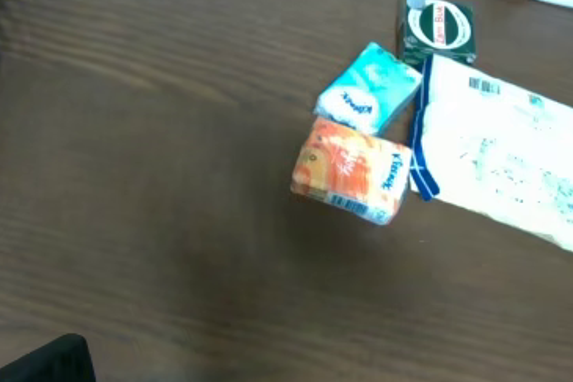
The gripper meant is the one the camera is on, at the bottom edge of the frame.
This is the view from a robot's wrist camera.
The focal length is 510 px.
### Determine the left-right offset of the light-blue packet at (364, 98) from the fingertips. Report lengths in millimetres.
Around 21 mm right.

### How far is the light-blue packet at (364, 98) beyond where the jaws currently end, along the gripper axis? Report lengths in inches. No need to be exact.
Around 11 in forward.

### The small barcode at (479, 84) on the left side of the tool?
no

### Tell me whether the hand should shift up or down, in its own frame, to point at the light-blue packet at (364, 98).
Go down.

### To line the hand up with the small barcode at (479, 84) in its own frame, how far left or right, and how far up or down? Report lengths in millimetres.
The gripper should go 108 mm right and 29 mm down.

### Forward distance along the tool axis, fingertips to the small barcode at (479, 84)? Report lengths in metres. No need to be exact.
Estimated 0.31 m.

